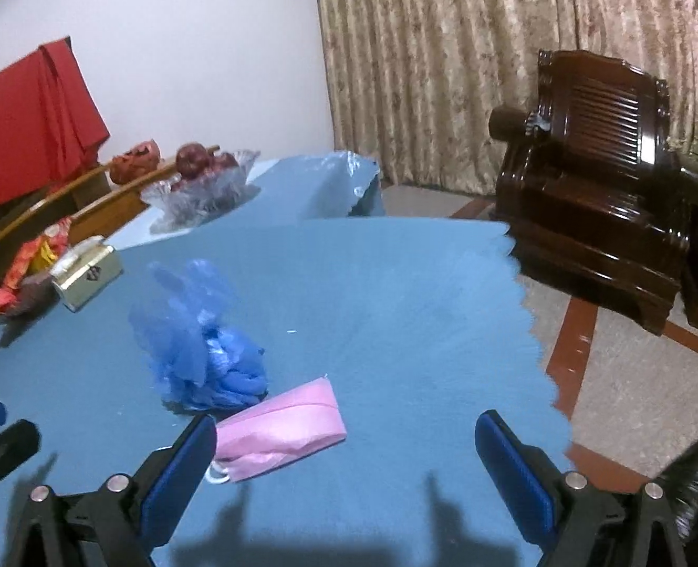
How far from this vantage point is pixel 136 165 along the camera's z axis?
3.565 feet

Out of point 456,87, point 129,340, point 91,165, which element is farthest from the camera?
point 456,87

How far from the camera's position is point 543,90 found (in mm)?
1147

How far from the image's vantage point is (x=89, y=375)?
9.84 inches

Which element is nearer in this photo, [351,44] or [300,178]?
[300,178]

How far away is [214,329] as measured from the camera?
18.4 cm

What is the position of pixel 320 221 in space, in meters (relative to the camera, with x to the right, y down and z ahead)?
(-0.037, -0.080, 0.410)

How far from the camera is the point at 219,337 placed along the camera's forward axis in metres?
0.186

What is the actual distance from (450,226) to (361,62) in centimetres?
216.1

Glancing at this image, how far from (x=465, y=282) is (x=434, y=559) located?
0.234 metres

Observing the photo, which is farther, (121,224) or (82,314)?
(121,224)

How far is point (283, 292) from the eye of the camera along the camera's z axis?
0.315 meters

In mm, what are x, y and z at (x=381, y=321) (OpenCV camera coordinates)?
(26, 31, 262)

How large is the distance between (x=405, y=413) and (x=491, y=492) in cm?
7.4

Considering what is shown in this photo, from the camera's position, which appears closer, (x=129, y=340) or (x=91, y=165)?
(x=129, y=340)

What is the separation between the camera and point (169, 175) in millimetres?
1185

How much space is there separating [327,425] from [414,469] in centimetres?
5.5

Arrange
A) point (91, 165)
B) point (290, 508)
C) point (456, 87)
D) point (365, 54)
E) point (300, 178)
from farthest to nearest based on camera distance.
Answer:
point (365, 54), point (456, 87), point (91, 165), point (300, 178), point (290, 508)

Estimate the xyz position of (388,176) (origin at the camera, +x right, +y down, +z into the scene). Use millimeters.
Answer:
(287, -793, 2274)

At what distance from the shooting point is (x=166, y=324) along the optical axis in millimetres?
150

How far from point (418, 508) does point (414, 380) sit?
0.089 metres

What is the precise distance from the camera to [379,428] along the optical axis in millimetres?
180

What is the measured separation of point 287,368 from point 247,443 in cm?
7.9
